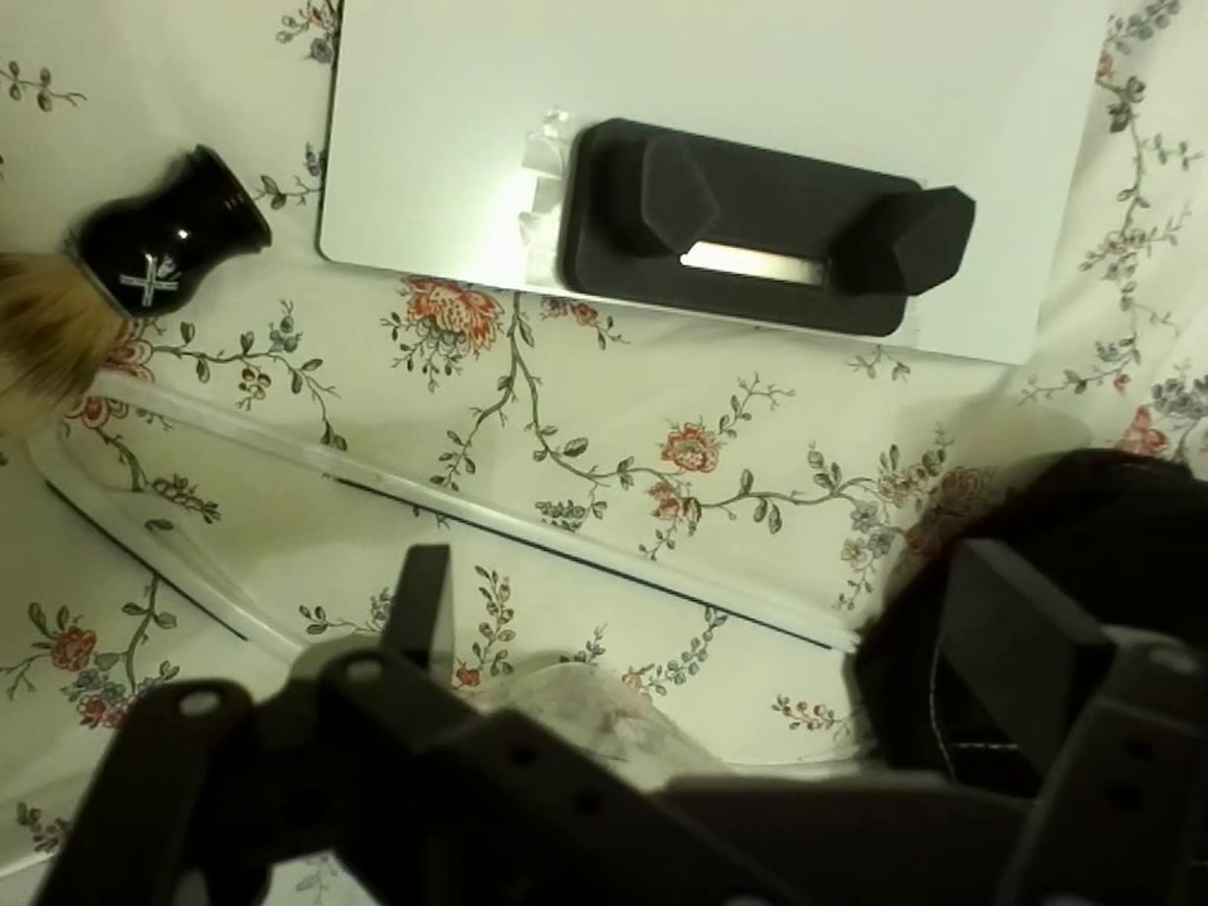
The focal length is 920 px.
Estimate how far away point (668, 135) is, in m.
0.338
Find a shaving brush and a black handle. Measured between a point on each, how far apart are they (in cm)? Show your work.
Shaving brush: at (87, 290), depth ≈ 27.8 cm
Black handle: at (792, 208), depth ≈ 35.3 cm
Gap in the image plane ≈ 23.7 cm
Depth gap = 35.3 - 27.8 = 7.5 cm
Straight-line distance = sqrt(gap in the image plane^2 + depth gap^2) = sqrt(23.7^2 + 7.5^2) = 24.9 cm
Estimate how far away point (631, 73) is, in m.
0.337
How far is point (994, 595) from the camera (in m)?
0.142
